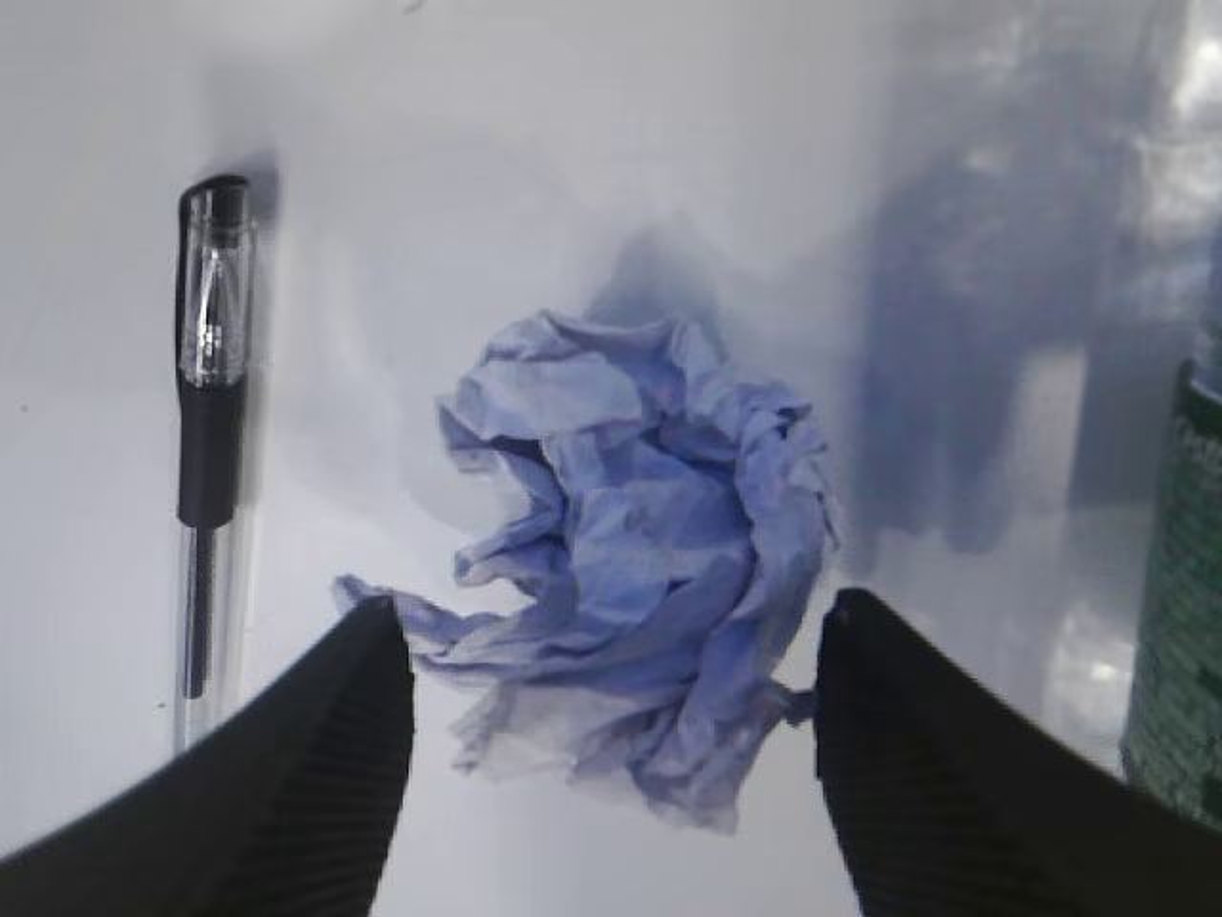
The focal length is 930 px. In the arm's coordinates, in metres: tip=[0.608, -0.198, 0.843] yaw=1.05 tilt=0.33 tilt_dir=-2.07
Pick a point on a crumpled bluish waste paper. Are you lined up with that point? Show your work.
Crumpled bluish waste paper: at (640, 564)
Where the gripper would land: (605, 619)
Error right in the image ≈ 0.005 m
Error up in the image ≈ 0.010 m
Image right, in the arm's axes = (cos(yaw), sin(yaw)) = (cos(1.05), sin(1.05)) = (0.498, 0.867)
Image up, in the arm's axes = (-sin(yaw), cos(yaw)) = (-0.867, 0.498)
Move = error right × image right + error up × image up = 0.005 × (0.498, 0.867) + 0.010 × (-0.867, 0.498) = (-0.006, 0.009) m
Goal = tip + move = (0.608, -0.198) + (-0.006, 0.009) = (0.602, -0.189) m
Length of the move = √((-0.006)² + 0.009²) = 0.011 m
Lined up (within 0.02 m)? 0.011 < 0.02, so yes
